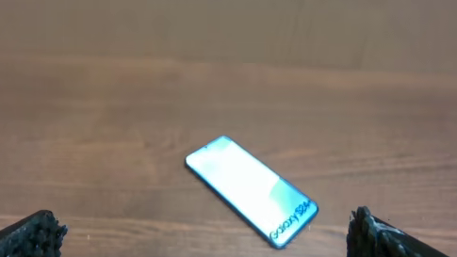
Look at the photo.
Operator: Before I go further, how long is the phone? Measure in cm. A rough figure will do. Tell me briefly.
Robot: 16 cm, roughly.
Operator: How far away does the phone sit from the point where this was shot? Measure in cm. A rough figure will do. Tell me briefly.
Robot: About 34 cm.
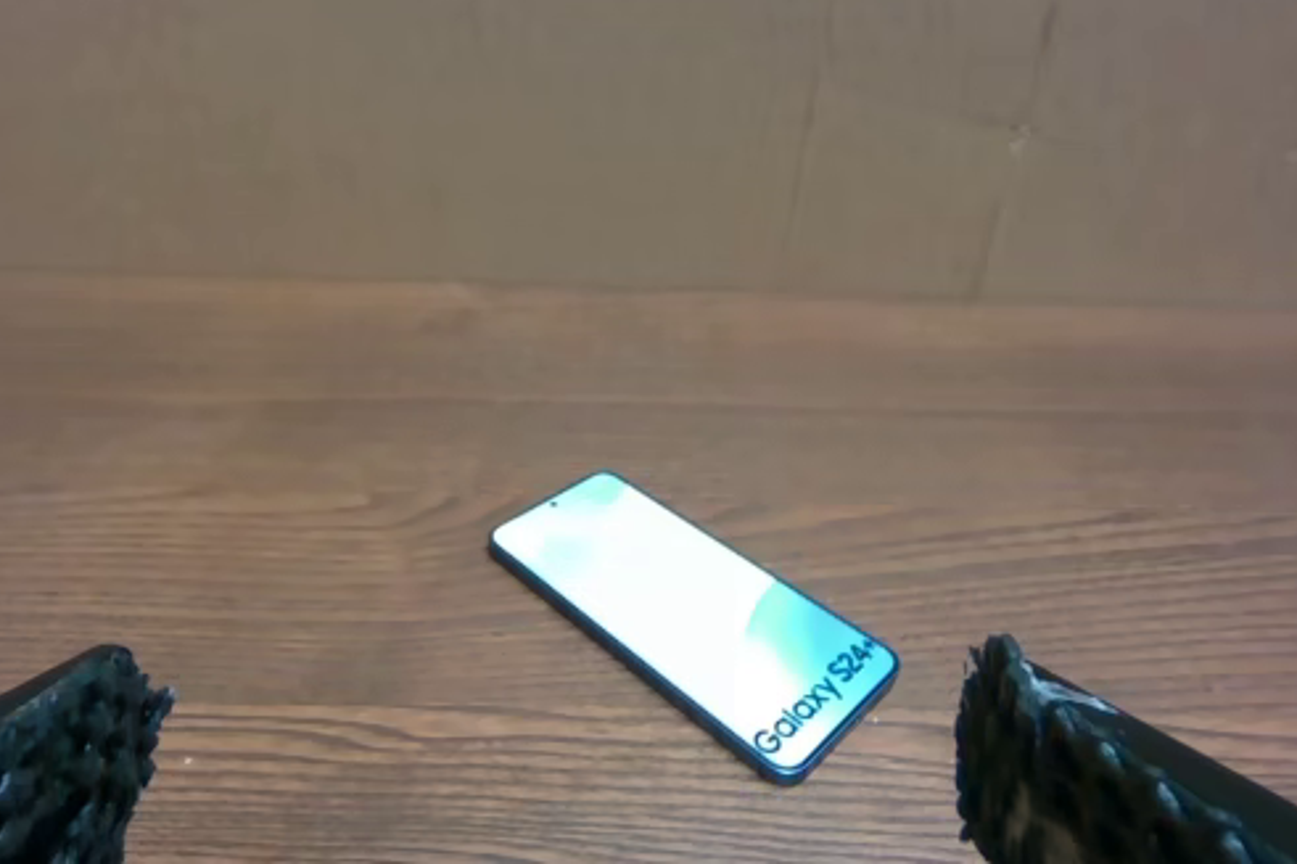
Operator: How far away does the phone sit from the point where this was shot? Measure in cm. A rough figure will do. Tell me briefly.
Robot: About 31 cm.
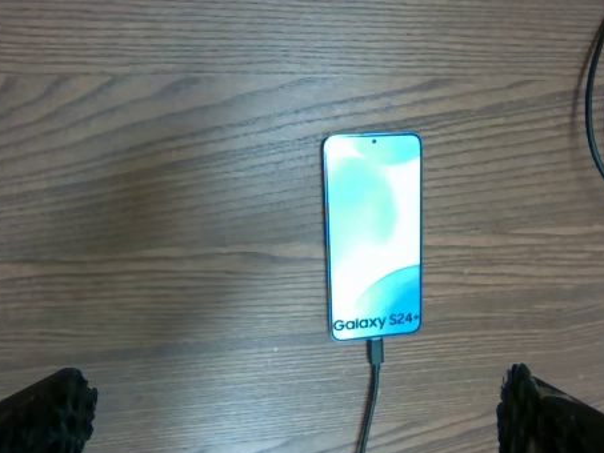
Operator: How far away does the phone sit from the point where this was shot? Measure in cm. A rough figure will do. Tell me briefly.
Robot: About 32 cm.
